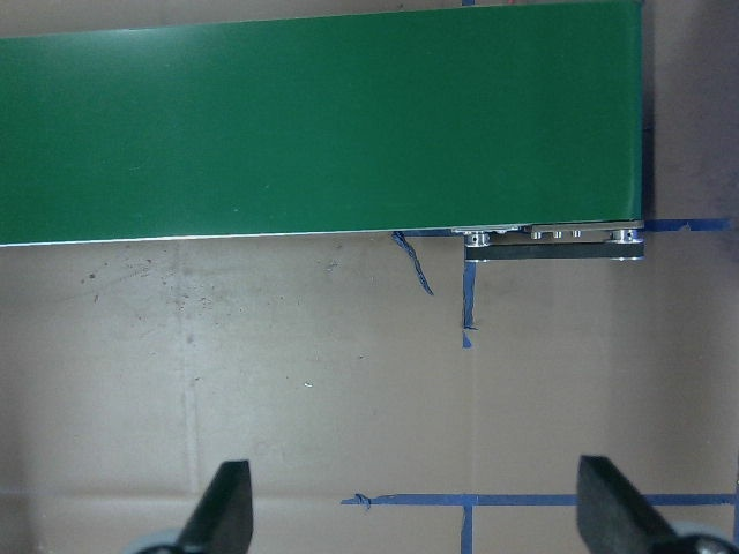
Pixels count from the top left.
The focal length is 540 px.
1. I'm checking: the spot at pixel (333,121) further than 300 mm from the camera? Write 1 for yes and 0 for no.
1
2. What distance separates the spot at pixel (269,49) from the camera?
379 mm from the camera.
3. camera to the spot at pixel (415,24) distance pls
Close to 373 mm.
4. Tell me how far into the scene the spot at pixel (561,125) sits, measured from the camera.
Roughly 375 mm from the viewpoint.
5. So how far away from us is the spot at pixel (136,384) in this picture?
The depth is 482 mm.
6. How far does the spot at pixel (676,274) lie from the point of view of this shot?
I'd say 451 mm.
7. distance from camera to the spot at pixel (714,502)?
The camera is 468 mm from the spot at pixel (714,502).
